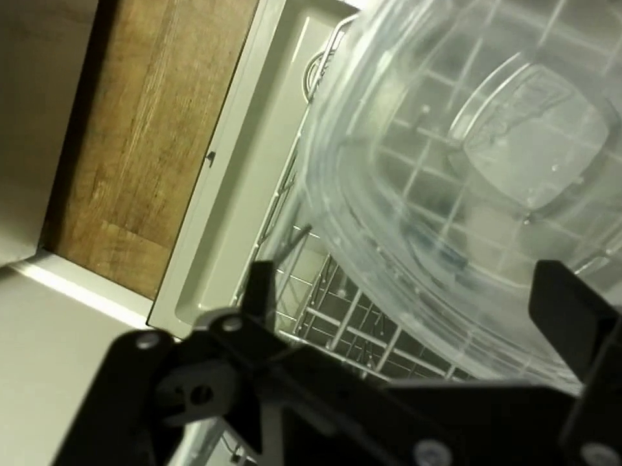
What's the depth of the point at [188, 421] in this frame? I'd estimate 4.5in.
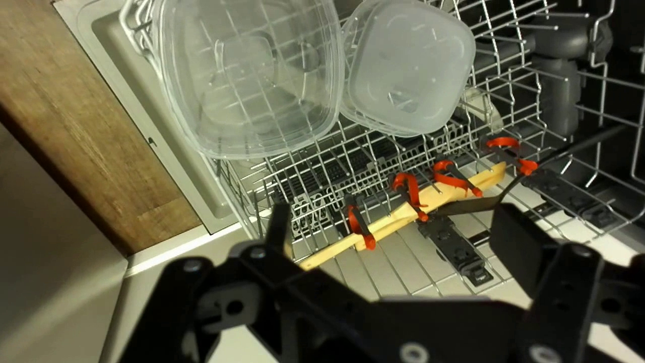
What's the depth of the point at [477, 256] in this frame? I'd estimate 22.8in.
